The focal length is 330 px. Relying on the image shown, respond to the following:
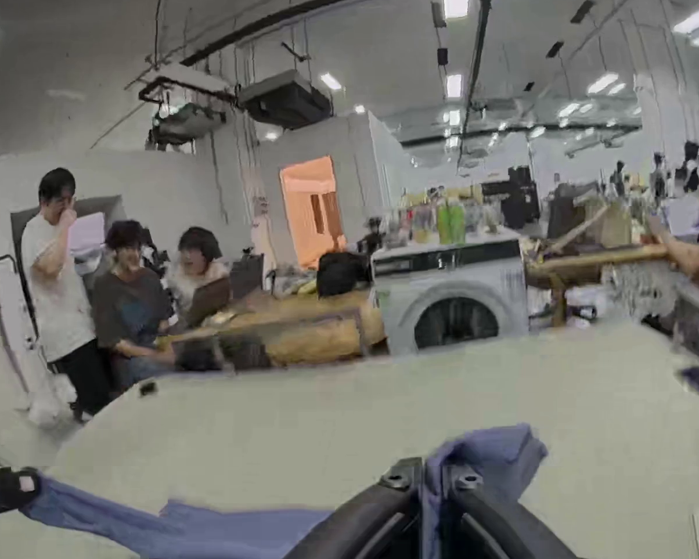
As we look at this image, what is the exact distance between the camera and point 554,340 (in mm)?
819

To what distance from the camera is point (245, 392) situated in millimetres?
998

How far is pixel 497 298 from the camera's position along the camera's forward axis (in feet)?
3.88

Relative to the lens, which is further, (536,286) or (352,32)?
(352,32)

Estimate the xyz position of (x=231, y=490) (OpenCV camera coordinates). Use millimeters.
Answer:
(-252, 394, 539)

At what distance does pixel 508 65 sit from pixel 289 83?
540.8 centimetres

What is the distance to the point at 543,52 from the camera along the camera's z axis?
19.407ft

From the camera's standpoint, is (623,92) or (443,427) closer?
(443,427)

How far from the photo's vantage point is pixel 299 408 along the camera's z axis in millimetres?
819

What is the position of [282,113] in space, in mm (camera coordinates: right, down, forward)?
(-1266, -2847, 5300)

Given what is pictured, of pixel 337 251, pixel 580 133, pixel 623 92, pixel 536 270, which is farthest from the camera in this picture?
pixel 580 133

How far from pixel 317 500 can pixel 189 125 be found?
243.77 inches

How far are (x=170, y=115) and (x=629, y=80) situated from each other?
838.6 cm

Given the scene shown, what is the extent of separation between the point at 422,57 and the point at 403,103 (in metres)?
1.23

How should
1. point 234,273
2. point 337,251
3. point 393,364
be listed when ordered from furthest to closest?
point 234,273
point 337,251
point 393,364

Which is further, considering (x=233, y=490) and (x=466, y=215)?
(x=466, y=215)

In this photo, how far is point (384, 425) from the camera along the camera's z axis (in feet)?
2.14

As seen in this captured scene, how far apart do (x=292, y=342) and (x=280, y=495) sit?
1311 millimetres

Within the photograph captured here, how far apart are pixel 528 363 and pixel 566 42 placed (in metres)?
8.50

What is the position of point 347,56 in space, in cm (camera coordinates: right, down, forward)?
(-32.4, -507.9, 655.1)

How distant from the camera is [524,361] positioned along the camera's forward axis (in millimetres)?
755

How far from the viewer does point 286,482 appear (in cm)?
54.0

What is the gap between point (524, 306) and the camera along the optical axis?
115.8 cm
